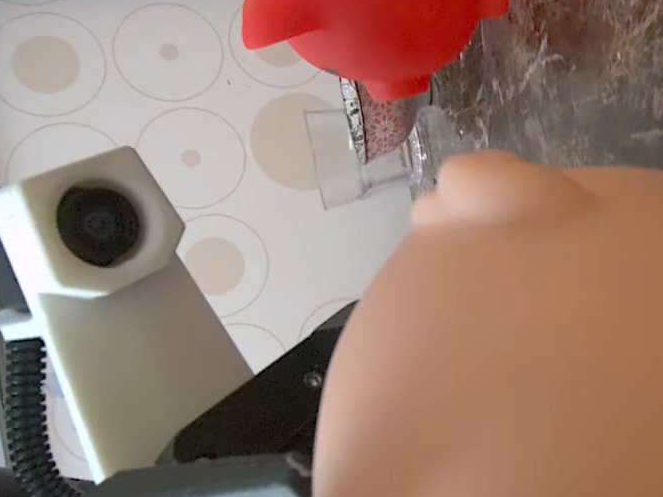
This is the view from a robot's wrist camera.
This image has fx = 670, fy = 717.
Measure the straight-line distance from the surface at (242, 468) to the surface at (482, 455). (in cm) 6.6
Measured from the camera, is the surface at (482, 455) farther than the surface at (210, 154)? Nope
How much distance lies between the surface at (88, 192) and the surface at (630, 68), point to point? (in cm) 15.5
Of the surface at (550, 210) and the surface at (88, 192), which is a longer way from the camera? surface at (88, 192)
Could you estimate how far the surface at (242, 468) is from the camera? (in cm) 14.1
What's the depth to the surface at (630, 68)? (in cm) 19.5
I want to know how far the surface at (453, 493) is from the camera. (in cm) 8.7
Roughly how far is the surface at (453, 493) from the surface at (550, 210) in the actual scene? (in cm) 4.1
